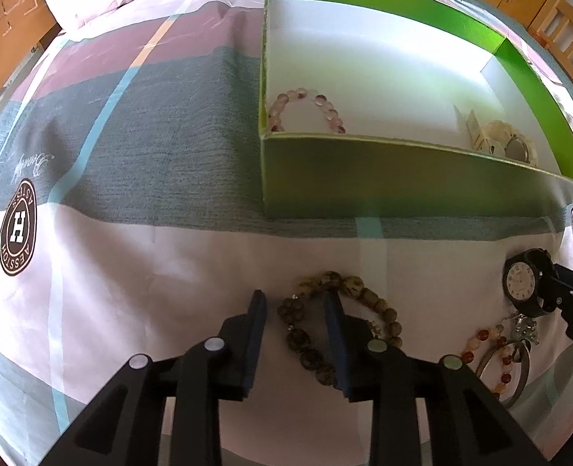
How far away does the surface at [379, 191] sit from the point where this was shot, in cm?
10.6
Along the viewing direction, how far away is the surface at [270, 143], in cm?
7.1
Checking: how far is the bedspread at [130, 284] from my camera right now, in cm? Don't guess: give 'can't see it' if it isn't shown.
11.9
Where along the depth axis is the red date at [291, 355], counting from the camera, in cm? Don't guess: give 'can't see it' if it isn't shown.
can't see it
